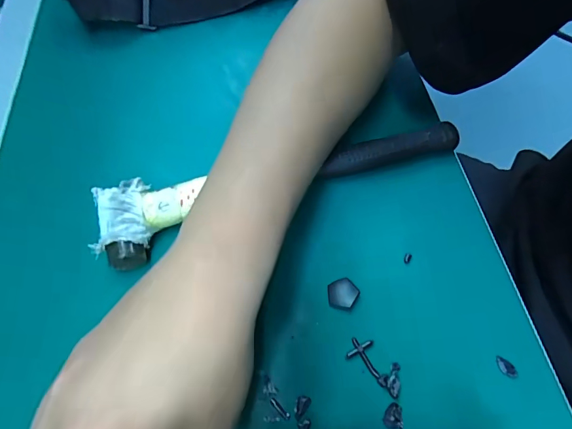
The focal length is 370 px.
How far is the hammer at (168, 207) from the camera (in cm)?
25.1
